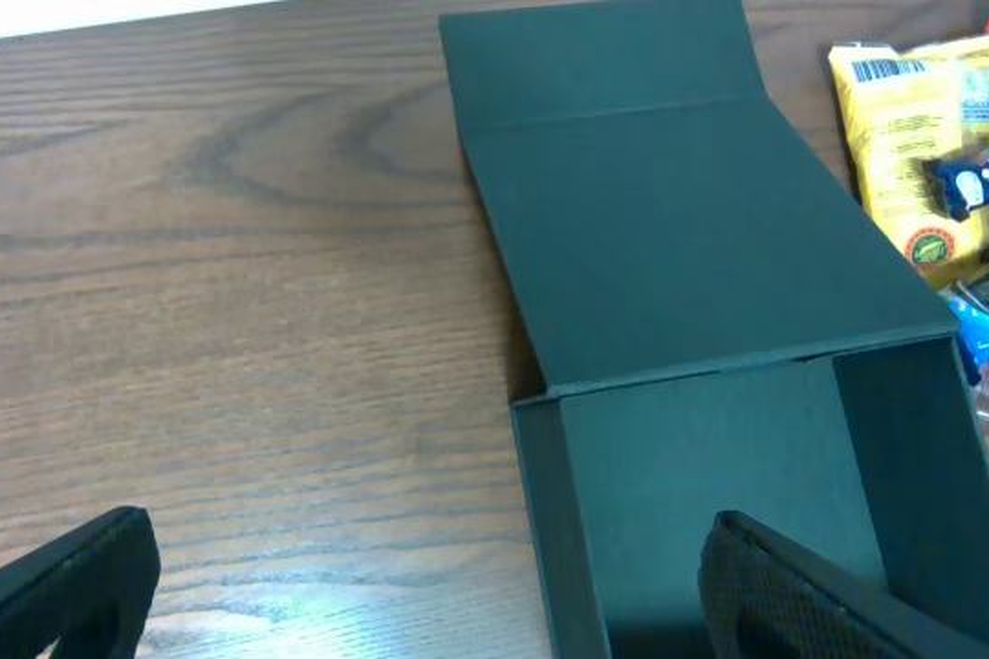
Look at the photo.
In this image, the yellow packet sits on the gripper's right.
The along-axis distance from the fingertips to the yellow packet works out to 311 millimeters.
